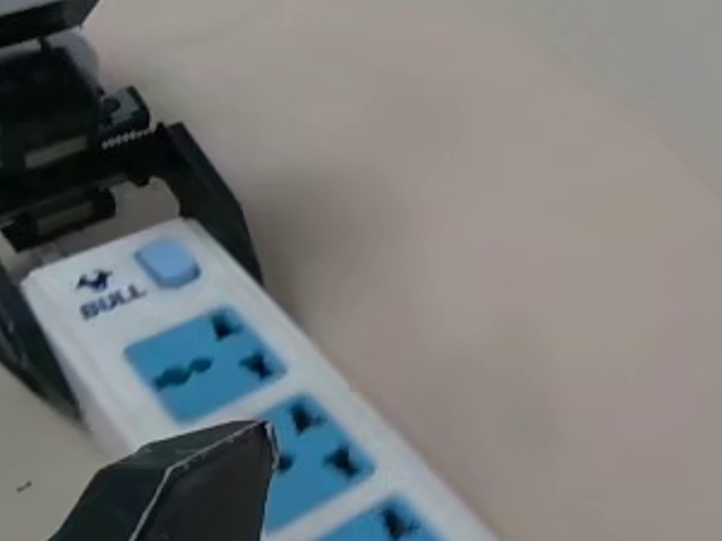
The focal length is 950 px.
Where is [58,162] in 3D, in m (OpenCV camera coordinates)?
(-0.092, -0.033, 0.312)

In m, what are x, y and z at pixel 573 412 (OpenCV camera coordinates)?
(0.068, 0.045, 0.294)

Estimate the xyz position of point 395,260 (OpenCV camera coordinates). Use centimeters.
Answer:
(1.3, -0.3, 34.4)

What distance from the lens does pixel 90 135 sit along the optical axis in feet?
1.01

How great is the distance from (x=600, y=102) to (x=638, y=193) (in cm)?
6.4

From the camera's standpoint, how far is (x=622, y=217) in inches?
14.54

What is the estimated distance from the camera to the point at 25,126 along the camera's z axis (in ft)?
0.96

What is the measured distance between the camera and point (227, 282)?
0.29 meters

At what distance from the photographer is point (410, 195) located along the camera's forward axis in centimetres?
37.3

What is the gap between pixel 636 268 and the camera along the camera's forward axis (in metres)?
0.35

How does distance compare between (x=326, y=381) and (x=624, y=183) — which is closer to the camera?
(x=326, y=381)

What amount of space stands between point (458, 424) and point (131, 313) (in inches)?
3.97

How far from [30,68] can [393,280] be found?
0.427 feet

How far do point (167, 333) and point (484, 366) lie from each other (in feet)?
0.33

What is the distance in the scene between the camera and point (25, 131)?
0.29 m

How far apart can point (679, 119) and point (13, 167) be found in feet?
0.91

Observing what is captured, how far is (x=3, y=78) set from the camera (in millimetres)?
296

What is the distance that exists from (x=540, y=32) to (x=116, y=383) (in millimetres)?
297

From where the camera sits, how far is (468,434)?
0.29 meters
